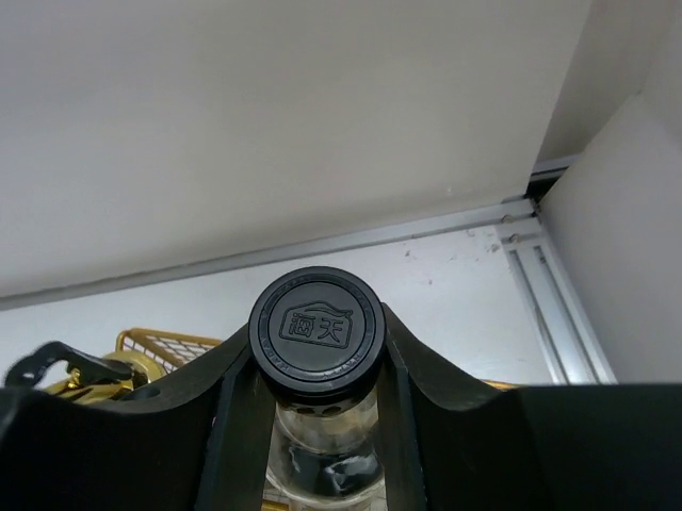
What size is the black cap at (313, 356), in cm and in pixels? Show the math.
True size ~ 3.8 cm
Endpoints: (308, 412), (323, 268)
Size in pixels = sqrt((323 - 308)**2 + (412 - 268)**2) = 145 px
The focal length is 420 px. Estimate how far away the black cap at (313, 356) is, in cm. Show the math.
Distance from the camera = focal length * true size / size in pixels = 420 * 3.8 / 145 = 11.0 cm
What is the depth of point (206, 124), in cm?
38.0
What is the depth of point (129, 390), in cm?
14.1
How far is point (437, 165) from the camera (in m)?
0.471
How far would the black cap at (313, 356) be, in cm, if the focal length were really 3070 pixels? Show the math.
Distance from the camera = focal length * true size / size in pixels = 3070 * 3.8 / 145 = 80.5 cm
